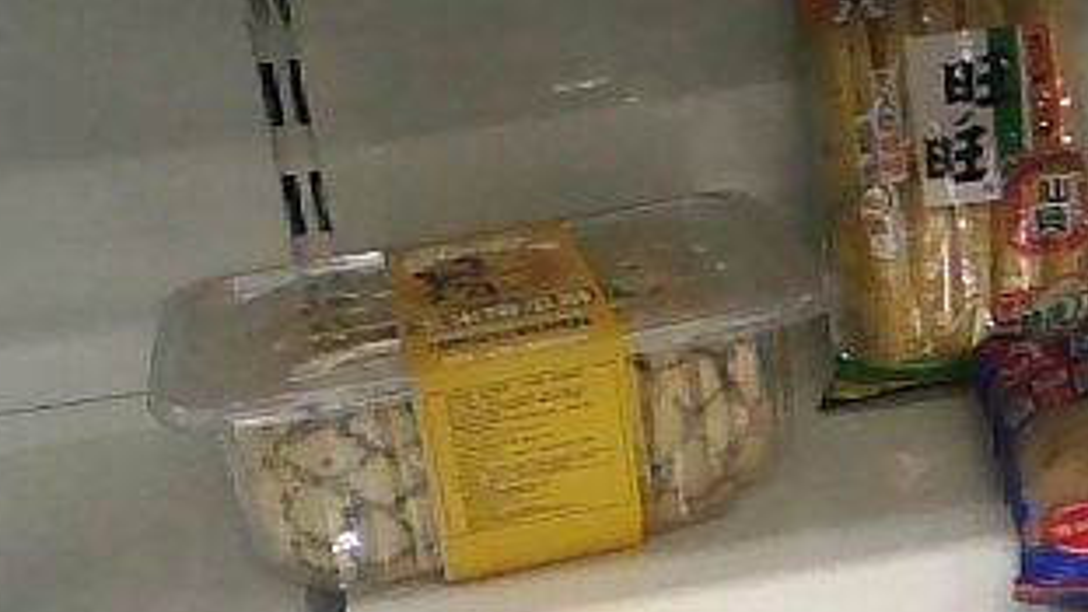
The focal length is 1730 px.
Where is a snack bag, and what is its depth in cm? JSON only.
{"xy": [956, 173], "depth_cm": 70.8}
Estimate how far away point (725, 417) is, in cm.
60.9
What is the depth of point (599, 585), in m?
0.602
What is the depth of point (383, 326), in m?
0.603
